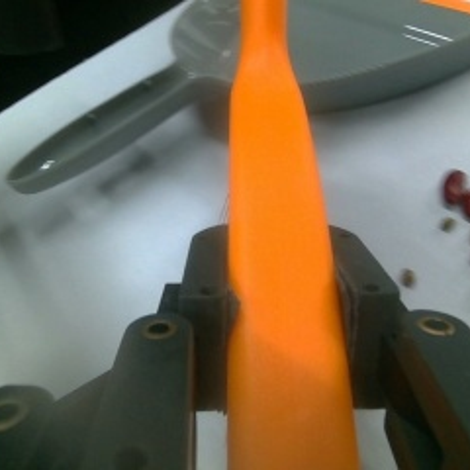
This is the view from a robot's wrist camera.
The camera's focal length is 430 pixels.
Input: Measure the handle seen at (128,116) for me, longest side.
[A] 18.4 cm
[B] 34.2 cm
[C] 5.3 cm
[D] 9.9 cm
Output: D
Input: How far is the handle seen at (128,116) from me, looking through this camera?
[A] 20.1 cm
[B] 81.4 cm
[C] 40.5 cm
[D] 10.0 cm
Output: A
